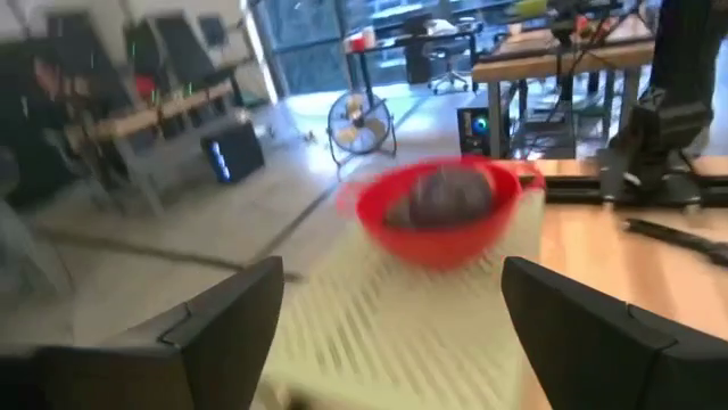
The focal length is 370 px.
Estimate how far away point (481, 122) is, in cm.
236.9
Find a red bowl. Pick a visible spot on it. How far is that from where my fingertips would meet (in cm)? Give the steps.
Where the fingertips would meet: at (400, 272), depth ≈ 11.0 cm
Red bowl: at (438, 249), depth ≈ 29.4 cm
Ahead = object depth - fingertip depth = 29.4 - 11.0 = 18.4 cm
Right of the fingertips ≈ 4.7 cm
Down from the fingertips ≈ 1.4 cm
Straight-line distance = √(ahead² + right² + down²) = √(18.4² + 4.7² + 1.4²) = 19.0 cm
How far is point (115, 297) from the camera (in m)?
2.237
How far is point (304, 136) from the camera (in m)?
4.273
